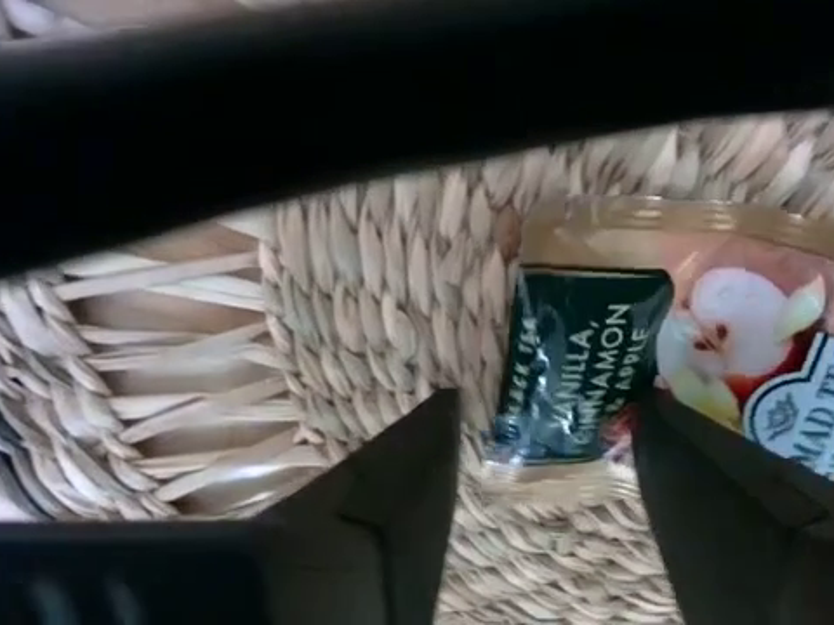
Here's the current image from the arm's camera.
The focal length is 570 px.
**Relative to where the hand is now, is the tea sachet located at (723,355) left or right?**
Right

